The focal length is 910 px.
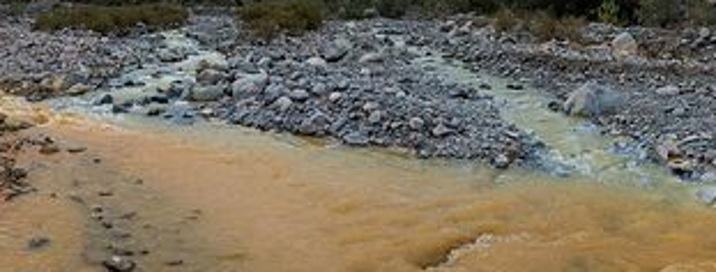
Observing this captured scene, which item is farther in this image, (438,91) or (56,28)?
(56,28)

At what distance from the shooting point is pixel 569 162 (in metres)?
10.1

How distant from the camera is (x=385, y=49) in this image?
19604 mm

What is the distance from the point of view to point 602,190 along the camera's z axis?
29.9ft

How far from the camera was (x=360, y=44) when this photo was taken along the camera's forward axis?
66.8 ft

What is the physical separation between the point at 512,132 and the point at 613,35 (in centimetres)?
1019

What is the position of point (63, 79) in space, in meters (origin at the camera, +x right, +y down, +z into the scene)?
(-5.14, -0.98, 15.42)

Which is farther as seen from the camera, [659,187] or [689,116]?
[689,116]

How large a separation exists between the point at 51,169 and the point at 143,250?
2873 mm

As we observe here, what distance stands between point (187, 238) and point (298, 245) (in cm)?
93

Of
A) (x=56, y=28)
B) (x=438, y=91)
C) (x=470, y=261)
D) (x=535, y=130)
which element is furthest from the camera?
(x=56, y=28)

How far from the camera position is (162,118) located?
12658 mm

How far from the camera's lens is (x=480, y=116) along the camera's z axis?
11.9m

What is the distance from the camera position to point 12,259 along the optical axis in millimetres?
6844

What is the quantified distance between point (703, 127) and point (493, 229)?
14.1 feet

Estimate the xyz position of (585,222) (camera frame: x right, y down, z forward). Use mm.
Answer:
(1910, 728, 8168)

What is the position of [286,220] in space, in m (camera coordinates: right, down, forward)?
(-0.65, 0.76, 8.26)

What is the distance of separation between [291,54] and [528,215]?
11.2 m

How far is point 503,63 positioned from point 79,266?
11655 mm

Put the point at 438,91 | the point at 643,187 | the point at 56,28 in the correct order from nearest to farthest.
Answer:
the point at 643,187, the point at 438,91, the point at 56,28

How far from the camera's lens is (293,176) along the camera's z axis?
9.68 meters

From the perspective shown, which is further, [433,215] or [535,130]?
[535,130]

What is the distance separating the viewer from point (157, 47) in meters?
21.7
